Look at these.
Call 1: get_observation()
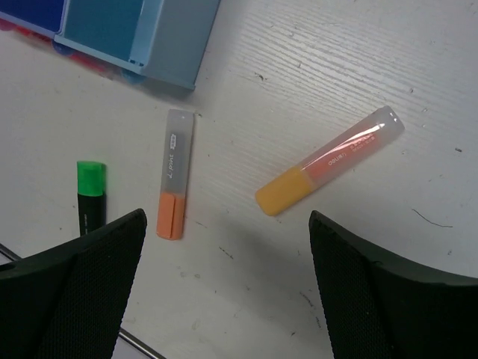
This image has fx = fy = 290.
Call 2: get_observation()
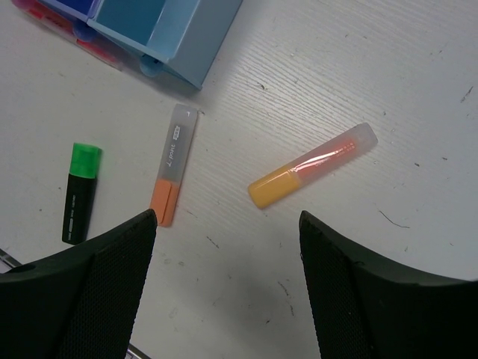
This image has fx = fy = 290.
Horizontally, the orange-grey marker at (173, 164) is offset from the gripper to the left.
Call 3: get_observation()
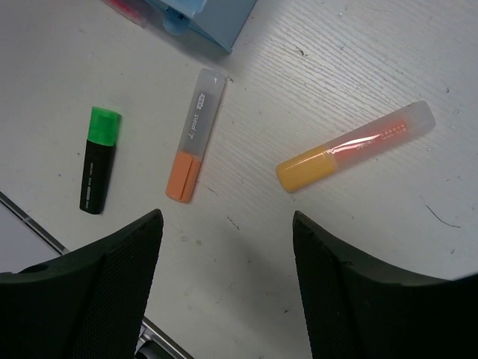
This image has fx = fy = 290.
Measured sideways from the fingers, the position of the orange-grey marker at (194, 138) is 33 mm left.
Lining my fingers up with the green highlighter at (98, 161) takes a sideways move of 130 mm left.
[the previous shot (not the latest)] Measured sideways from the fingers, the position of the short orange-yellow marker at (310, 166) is 67 mm right.
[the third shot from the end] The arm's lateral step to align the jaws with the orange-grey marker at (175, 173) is 50 mm left.
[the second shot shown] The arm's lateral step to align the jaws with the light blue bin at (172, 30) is 60 mm left.
